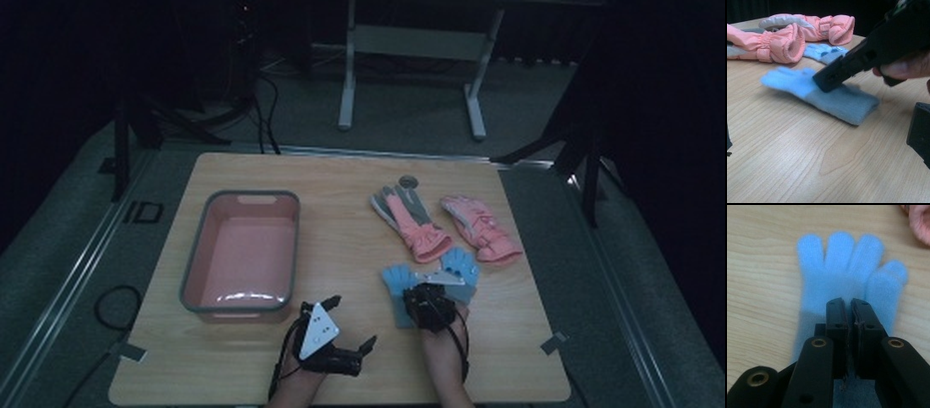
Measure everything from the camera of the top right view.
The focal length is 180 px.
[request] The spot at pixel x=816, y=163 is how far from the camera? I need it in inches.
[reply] 6.0 inches
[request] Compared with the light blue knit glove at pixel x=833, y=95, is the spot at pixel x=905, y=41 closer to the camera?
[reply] Yes
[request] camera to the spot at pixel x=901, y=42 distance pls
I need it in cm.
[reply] 14.5 centimetres
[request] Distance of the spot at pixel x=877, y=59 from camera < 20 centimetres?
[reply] Yes
